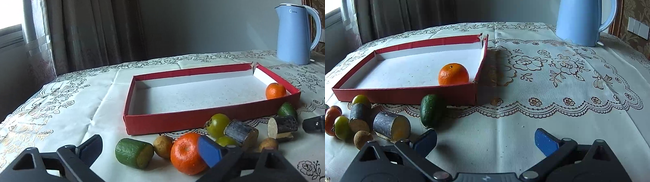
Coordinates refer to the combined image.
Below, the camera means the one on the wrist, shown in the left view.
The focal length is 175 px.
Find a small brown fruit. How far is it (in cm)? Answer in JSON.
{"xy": [163, 149], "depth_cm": 18.8}
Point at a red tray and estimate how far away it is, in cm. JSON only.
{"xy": [167, 119], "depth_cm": 23.0}
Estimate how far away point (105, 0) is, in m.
0.866
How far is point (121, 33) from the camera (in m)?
1.162
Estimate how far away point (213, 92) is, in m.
0.338
